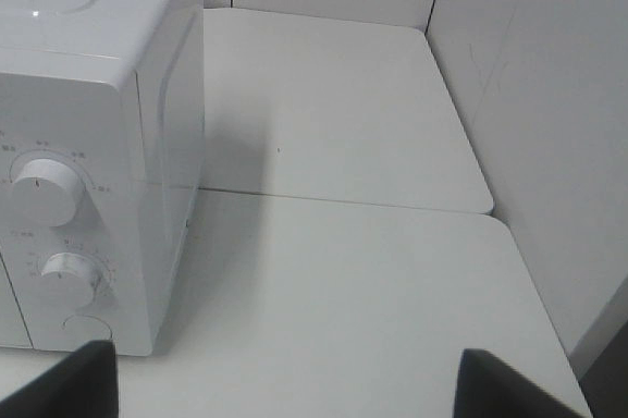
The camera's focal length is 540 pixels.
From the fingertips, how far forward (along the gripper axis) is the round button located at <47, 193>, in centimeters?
19.8
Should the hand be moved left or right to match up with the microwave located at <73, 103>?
left
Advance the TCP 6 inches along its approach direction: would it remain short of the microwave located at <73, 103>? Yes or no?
yes
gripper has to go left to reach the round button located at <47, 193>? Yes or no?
yes
